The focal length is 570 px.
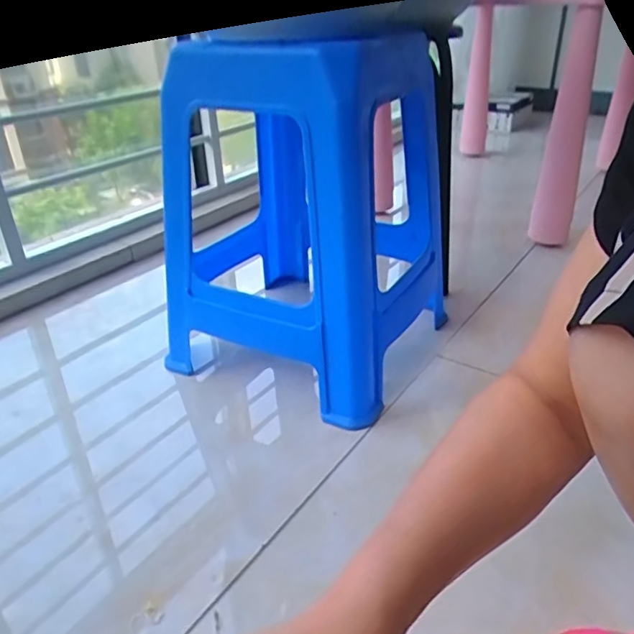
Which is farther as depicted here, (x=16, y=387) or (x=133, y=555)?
(x=133, y=555)

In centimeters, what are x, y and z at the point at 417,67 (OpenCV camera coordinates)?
(14.5, -36.1, 83.0)

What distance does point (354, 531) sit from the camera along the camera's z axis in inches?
25.04

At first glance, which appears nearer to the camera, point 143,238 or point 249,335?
point 249,335

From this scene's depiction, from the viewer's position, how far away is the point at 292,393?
0.843 m

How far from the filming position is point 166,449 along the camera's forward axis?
1.654 m

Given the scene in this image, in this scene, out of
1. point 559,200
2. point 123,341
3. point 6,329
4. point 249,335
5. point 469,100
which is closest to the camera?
point 249,335

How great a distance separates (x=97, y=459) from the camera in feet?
4.765

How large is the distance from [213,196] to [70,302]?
0.565m

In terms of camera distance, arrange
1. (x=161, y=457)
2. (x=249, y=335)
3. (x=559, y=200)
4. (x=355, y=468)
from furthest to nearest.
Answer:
(x=161, y=457) → (x=559, y=200) → (x=249, y=335) → (x=355, y=468)

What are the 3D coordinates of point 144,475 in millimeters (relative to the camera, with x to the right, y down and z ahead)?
(-490, 450, 1622)

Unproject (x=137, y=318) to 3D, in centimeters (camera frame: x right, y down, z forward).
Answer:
(-45.5, 0.3, 145.0)

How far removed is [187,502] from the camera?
1.858 metres

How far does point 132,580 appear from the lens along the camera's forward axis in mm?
1726

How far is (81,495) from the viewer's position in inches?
57.34

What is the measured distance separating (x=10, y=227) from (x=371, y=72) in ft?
2.390

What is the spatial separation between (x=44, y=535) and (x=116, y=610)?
442mm

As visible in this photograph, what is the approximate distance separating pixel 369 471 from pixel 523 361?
1.177 ft

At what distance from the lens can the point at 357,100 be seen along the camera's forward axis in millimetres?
642

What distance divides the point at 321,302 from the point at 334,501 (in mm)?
240

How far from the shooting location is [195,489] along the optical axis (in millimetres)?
1877

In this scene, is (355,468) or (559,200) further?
(559,200)

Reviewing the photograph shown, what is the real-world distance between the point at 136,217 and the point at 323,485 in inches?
36.04
